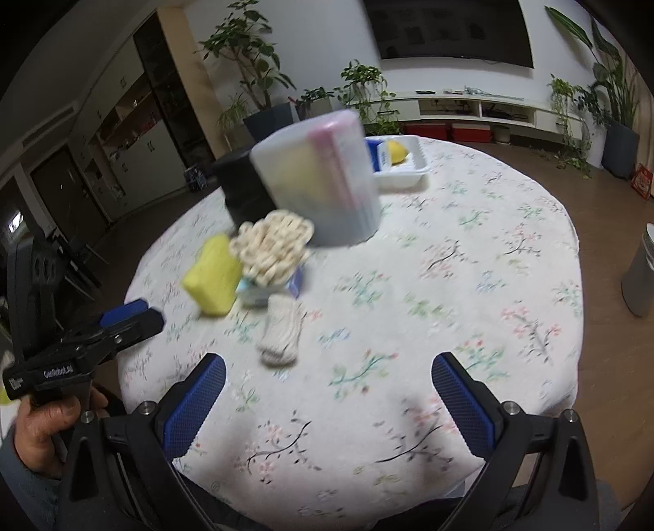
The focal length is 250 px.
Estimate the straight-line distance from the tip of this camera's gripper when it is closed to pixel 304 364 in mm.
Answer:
55

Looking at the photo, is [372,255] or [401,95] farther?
[401,95]

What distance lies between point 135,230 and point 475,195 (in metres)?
3.26

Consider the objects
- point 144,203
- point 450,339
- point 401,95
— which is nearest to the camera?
point 450,339

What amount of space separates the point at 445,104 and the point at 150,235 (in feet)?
9.40

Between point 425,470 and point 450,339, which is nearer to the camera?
point 425,470

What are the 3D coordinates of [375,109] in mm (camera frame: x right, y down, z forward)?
(347, -1258, 1466)

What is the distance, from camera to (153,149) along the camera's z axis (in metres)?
2.12

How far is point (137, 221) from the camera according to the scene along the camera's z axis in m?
2.56

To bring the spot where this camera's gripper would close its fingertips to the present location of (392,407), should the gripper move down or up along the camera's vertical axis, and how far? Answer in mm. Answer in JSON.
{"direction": "down", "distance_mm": 40}

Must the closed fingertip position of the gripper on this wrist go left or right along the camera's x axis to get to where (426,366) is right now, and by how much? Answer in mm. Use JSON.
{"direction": "right", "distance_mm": 64}

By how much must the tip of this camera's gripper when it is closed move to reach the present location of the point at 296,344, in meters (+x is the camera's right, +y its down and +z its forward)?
(-0.024, 0.008, 0.048)

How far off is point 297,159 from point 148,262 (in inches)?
14.14

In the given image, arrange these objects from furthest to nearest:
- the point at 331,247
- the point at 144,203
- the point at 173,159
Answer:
the point at 144,203, the point at 173,159, the point at 331,247

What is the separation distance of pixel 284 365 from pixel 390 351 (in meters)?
0.08

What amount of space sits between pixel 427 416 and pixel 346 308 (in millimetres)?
107

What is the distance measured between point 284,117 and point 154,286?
1.97m

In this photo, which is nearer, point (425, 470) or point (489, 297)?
point (425, 470)

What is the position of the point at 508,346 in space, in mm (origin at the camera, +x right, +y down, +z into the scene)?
(126, 44, 138)

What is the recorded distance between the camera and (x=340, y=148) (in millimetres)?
191

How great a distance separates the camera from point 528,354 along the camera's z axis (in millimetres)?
129

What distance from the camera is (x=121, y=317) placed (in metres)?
0.18

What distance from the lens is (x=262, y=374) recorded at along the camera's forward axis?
0.18m

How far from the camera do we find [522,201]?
0.24 m

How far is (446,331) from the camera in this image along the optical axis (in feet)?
0.54

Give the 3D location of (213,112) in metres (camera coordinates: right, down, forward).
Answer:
(-1.153, -1.732, 1.907)

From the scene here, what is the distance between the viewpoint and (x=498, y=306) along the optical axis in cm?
16.2
